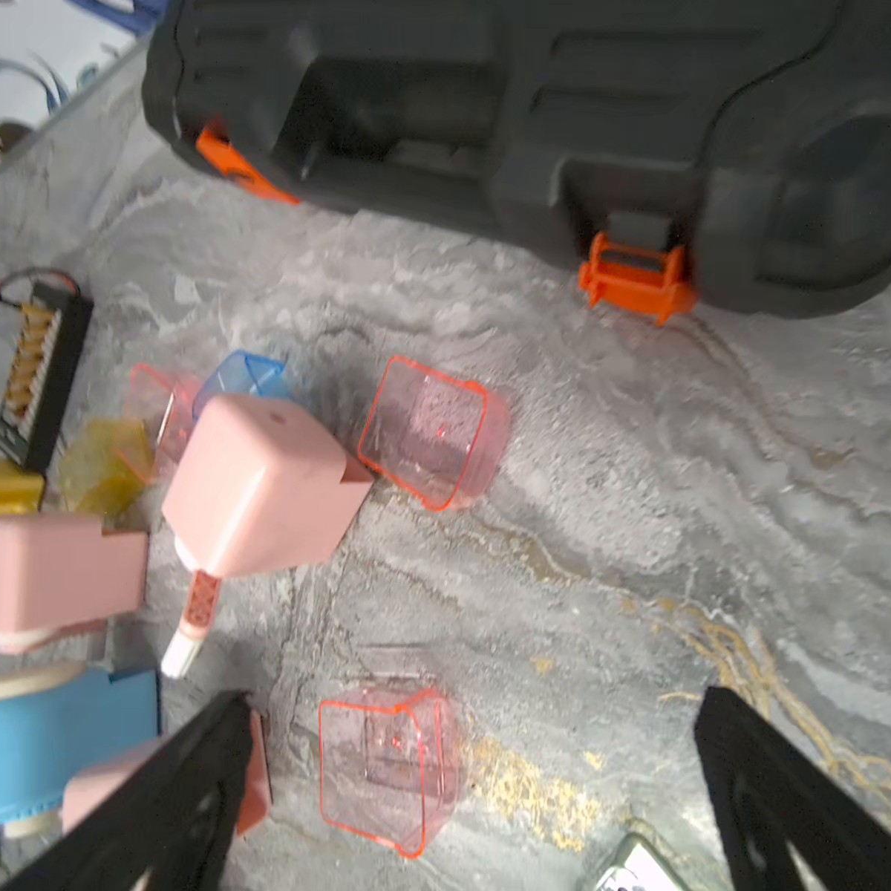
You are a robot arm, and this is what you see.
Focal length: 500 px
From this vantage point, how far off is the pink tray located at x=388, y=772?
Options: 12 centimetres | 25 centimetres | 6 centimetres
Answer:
25 centimetres
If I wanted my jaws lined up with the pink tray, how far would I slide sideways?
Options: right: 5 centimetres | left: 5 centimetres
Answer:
left: 5 centimetres
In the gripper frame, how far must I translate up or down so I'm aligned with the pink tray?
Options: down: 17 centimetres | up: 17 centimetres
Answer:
down: 17 centimetres
